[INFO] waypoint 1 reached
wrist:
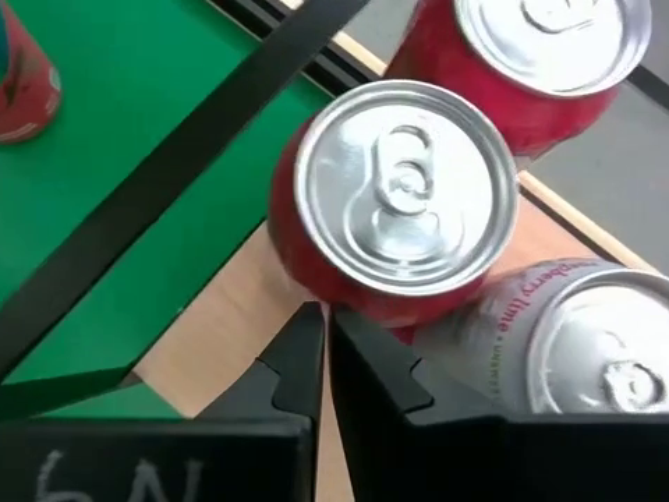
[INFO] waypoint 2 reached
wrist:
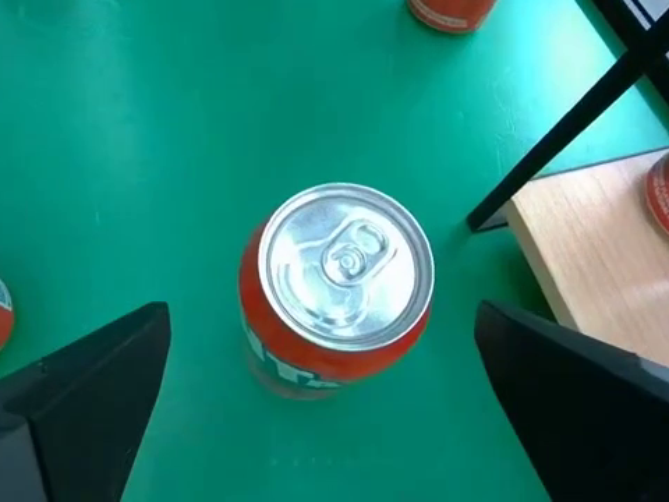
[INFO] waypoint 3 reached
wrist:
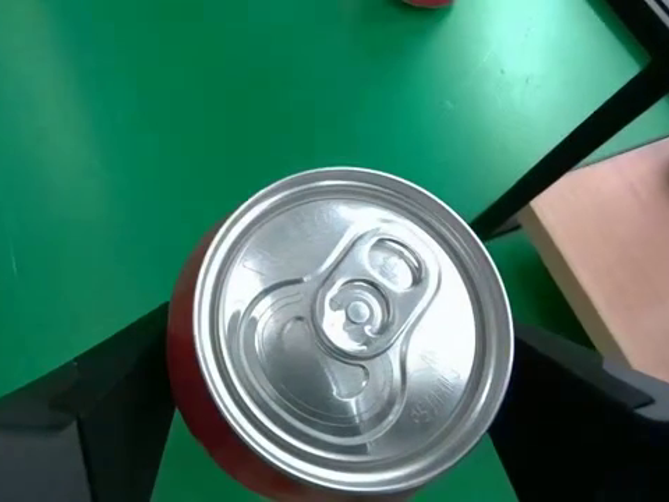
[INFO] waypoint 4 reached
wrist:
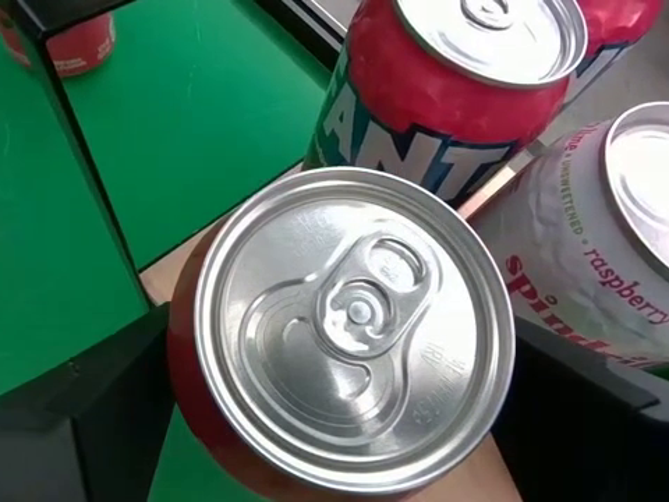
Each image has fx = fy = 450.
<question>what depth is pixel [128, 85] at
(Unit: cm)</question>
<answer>27.6 centimeters</answer>
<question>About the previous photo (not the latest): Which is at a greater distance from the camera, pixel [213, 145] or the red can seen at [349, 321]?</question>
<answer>pixel [213, 145]</answer>
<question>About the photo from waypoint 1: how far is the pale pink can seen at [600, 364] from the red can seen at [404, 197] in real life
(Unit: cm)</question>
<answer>5.8 centimeters</answer>
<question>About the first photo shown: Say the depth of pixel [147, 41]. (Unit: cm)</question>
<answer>28.0 centimeters</answer>
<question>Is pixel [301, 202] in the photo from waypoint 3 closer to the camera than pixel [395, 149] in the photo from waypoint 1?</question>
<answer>yes</answer>
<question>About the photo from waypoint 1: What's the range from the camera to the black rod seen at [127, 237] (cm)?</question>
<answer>8.6 centimeters</answer>
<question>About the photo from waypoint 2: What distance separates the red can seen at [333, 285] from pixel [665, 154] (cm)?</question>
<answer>23.2 centimeters</answer>
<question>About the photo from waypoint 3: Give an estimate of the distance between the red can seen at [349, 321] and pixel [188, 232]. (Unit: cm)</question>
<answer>16.3 centimeters</answer>
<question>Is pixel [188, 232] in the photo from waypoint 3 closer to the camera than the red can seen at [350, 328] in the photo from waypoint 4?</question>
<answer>no</answer>
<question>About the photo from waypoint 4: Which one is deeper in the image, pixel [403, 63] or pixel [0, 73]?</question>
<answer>pixel [0, 73]</answer>
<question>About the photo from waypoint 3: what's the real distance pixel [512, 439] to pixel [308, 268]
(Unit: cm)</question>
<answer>5.1 centimeters</answer>
